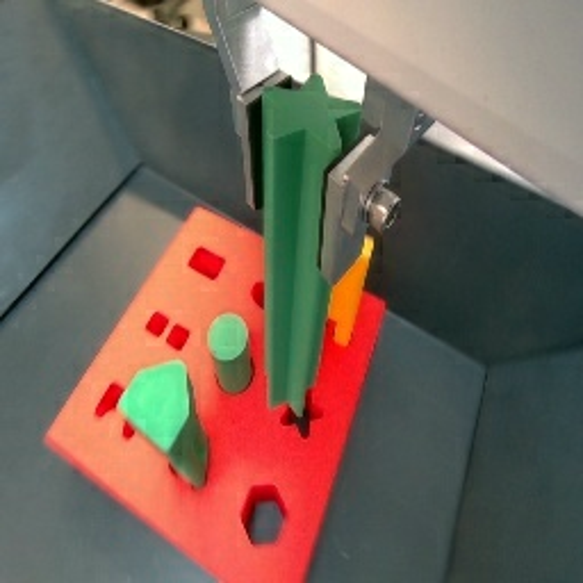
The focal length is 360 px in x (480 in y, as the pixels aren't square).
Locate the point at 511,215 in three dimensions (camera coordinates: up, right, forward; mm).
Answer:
(49, 194, 301)

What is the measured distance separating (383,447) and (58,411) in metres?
0.330

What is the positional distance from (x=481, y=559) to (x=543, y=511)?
2.18 inches

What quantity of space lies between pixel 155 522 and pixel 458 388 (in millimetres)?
307

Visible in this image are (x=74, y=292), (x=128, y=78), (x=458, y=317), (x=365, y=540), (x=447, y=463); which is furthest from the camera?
(x=128, y=78)

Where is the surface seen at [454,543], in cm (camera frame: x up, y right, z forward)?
(-16.8, 15.0, 31.2)

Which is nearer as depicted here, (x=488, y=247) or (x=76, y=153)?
(x=488, y=247)

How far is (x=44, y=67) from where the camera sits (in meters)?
0.447

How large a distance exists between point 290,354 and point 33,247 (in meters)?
0.386

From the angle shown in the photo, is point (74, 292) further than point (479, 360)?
Yes

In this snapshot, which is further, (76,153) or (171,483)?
(76,153)

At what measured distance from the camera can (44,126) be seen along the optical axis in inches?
17.40

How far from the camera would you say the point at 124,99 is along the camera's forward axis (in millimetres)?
478

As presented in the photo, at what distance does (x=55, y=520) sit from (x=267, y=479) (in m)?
0.198

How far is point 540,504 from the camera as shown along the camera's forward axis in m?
0.276

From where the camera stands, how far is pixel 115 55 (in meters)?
0.450

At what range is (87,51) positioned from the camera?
1.536 feet

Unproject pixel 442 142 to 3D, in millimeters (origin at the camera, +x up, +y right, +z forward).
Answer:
(100, 140, 314)

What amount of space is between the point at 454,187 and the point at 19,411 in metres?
0.454

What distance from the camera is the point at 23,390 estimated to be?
36.8 centimetres

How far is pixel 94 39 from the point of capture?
45.3 cm

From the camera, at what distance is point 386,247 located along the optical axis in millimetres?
381

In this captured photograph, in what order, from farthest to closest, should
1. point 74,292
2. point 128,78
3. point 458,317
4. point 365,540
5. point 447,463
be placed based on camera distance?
point 128,78
point 74,292
point 458,317
point 447,463
point 365,540
